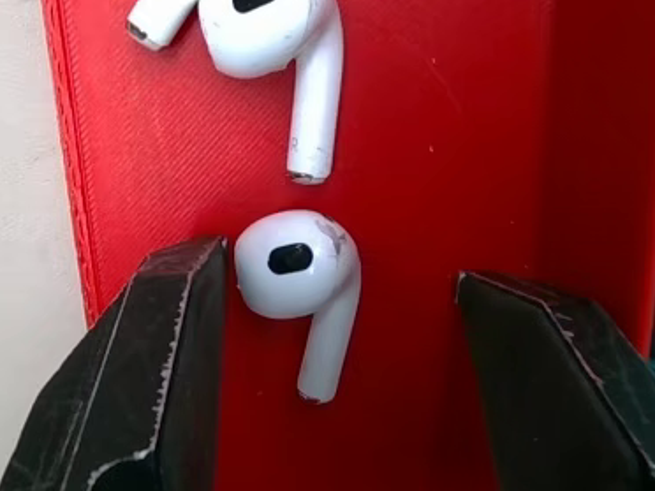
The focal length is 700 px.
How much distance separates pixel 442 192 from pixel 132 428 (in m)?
0.063

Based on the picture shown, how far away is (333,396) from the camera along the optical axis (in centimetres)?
11.1

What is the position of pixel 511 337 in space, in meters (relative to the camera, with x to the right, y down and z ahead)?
(0.023, 0.011, 0.087)

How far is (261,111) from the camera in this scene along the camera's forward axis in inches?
3.98

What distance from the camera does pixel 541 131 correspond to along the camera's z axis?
0.350 ft

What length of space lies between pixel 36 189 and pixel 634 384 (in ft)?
0.278

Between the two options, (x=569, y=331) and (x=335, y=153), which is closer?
(x=569, y=331)

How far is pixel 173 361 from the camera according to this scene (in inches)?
2.61

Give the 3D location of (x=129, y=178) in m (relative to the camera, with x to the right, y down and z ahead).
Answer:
(-0.030, -0.010, 0.102)

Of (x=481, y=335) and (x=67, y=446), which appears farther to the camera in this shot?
(x=481, y=335)

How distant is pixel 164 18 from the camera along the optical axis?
3.59 inches

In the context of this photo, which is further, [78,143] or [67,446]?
[78,143]

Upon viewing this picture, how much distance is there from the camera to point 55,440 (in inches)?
2.36

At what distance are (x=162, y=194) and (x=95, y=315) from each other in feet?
0.072

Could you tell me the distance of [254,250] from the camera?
0.320ft

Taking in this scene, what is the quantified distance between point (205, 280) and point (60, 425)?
0.031 m

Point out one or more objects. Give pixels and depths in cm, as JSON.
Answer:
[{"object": "tray", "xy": [465, 30], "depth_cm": 10.3}]

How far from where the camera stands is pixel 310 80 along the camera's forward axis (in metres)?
0.096
